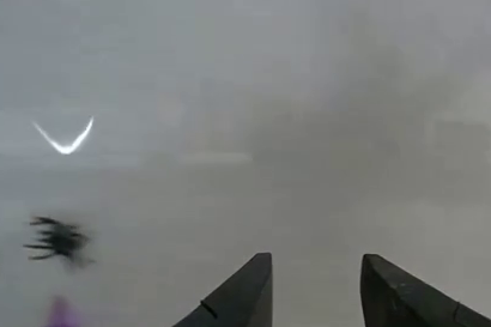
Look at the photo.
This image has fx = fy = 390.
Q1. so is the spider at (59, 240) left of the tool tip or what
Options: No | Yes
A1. Yes

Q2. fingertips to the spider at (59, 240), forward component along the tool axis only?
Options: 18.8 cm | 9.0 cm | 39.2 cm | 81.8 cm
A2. 9.0 cm

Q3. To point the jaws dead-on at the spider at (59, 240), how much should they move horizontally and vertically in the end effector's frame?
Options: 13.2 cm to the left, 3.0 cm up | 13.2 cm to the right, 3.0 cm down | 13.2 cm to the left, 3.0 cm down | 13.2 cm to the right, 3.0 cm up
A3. 13.2 cm to the left, 3.0 cm down

